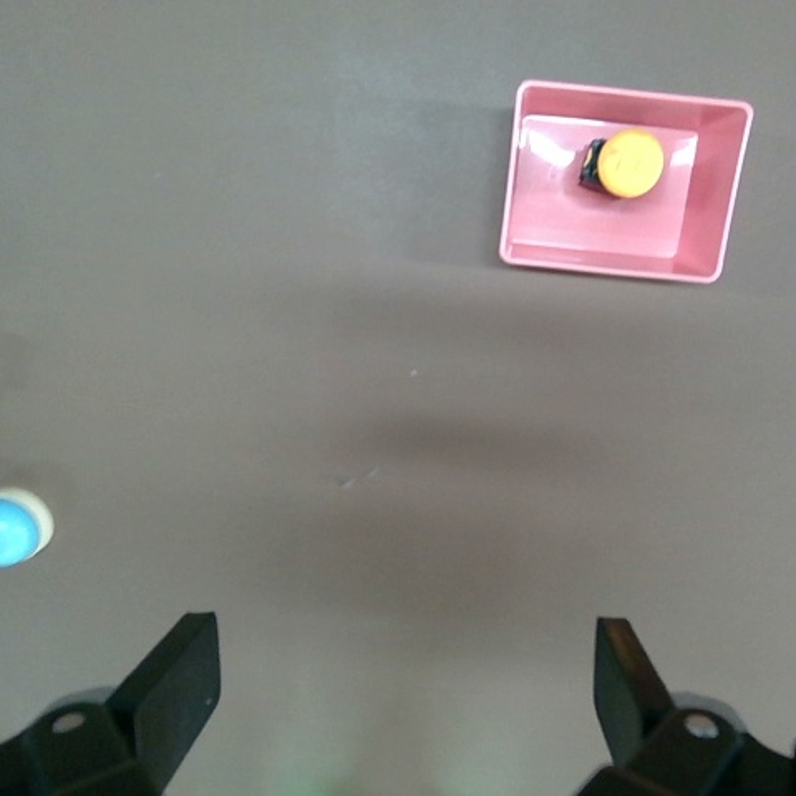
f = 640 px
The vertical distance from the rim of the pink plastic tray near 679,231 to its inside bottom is 2.6 inches.
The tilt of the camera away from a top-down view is 18°.
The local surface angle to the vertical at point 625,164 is 88°.
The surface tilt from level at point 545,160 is 2°.
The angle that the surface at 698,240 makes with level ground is 84°.
